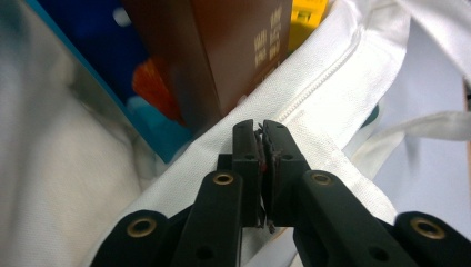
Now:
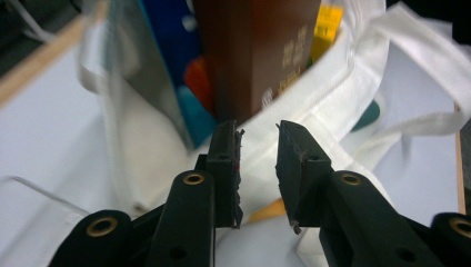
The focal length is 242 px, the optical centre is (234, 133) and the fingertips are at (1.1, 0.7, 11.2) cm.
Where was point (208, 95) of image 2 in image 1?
[169, 102]
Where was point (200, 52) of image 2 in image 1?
[147, 55]
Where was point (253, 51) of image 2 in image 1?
[209, 50]
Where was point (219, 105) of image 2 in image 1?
[184, 111]
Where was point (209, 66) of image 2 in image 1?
[160, 68]
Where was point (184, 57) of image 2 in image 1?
[125, 60]
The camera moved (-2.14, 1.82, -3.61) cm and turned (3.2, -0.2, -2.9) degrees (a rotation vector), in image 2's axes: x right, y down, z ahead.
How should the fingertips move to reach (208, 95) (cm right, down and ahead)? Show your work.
Same point in image 1: (169, 102)
Lens distortion: small
With the camera's turn undone = (169, 102) rotated by (-3.2, 0.2, 2.9) degrees = (172, 112)
Parallax in x = 172 - 208 = -36 px
Pixels from centre = 172 - 234 = -62 px
Depth = (focal length · move right - pixels from centre · move ahead) / parallax = (242 · (-2.14) - (-62) · (-3.61)) / (-36) = (-517.88 - 223.82) / (-36) = -741.7 / (-36) = 20.6 cm
Right of the camera = (x - centre x) · depth / focal length = (208 - 234) · 20.6 / 242 = -2.2 cm
Down from the camera = (y - centre y) · depth / focal length = (95 - 133) · 20.6 / 242 = -3.2 cm
From the fingertips = (right, down, depth) - fingertips = (-2.2, -3.2, 20.6) - (1.1, 0.7, 11.2) = (-3.3, -3.9, 9.4) cm
Would closing now pinch that exact spot? no
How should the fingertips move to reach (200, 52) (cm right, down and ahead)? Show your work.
Same point in image 1: (147, 55)
Lens distortion: small
With the camera's turn undone = (147, 55) rotated by (-3.2, 0.2, 2.9) degrees = (153, 66)
Parallax in x = 153 - 200 = -47 px
Pixels from centre = 153 - 234 = -81 px
Depth = (focal length · move right - pixels from centre · move ahead) / parallax = (242 · (-2.14) - (-81) · (-3.61)) / (-47) = (-517.88 - 292.41) / (-47) = -810.29 / (-47) = 17.2 cm
Right of the camera = (x - centre x) · depth / focal length = (200 - 234) · 17.2 / 242 = -2.4 cm
Down from the camera = (y - centre y) · depth / focal length = (52 - 133) · 17.2 / 242 = -5.8 cm
From the fingertips = (right, down, depth) - fingertips = (-2.4, -5.8, 17.2) - (1.1, 0.7, 11.2) = (-3.5, -6.5, 6.0) cm
Would closing now pinch that exact spot? no
